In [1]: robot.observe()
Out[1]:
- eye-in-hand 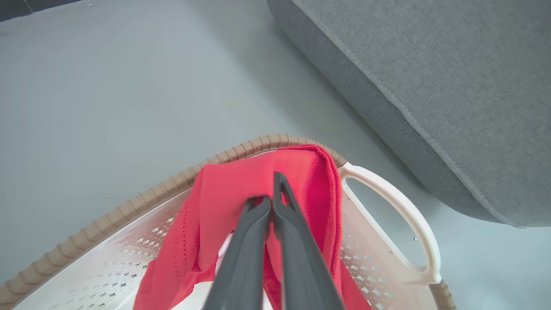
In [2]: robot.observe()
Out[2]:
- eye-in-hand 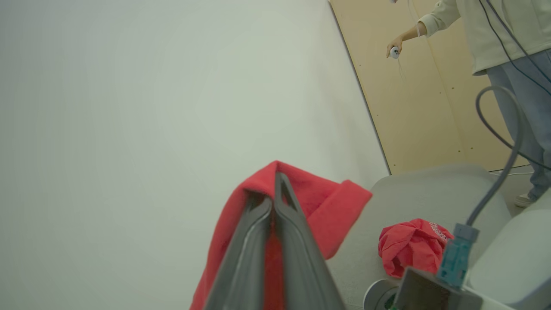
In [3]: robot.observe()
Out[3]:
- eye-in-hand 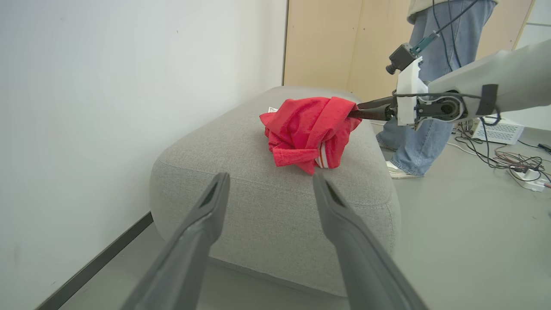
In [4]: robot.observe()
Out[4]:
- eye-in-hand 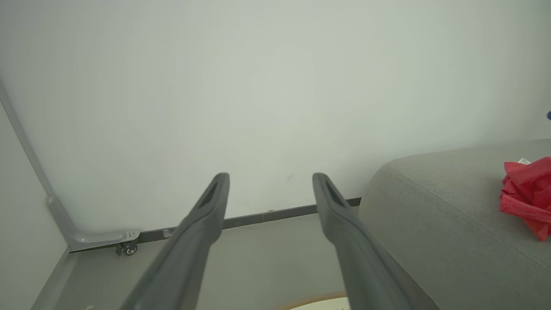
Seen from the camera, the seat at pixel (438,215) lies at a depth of 50.6cm.
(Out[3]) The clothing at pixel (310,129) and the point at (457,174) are 139.8cm apart.
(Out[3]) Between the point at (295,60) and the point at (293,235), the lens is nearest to the point at (293,235).
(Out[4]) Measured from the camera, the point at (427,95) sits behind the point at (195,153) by 12.4cm.
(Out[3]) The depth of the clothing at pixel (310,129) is 40.7cm.
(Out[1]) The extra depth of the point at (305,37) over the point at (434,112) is 5.8cm.
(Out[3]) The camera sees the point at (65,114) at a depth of 47.0cm.
